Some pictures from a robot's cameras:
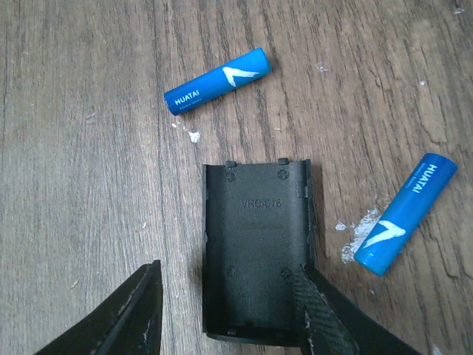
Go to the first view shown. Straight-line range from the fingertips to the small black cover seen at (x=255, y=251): 1.4 cm.
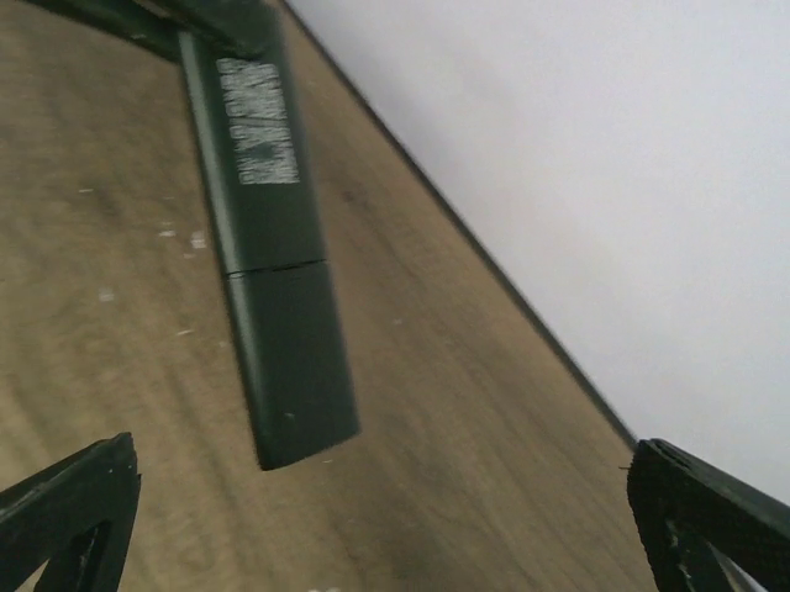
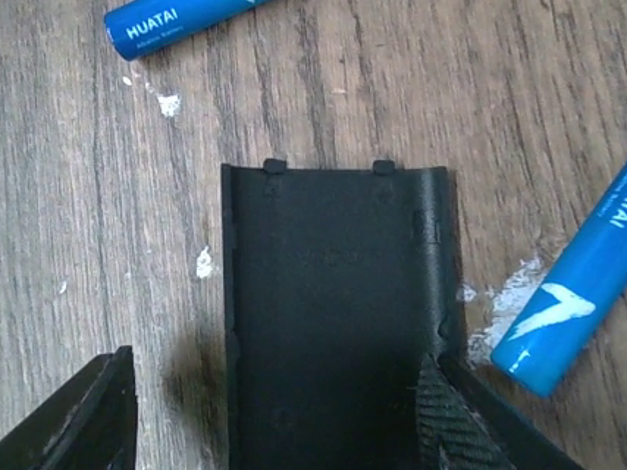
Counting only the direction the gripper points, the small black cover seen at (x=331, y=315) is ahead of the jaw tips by 0.9 cm.
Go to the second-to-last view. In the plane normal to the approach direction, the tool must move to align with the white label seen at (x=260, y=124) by 4.6 cm left and 5.6 cm up.
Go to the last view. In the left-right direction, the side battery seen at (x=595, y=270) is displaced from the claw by 4.5 cm right.
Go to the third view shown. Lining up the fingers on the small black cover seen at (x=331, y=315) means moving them 0.5 cm right and 0.8 cm up.
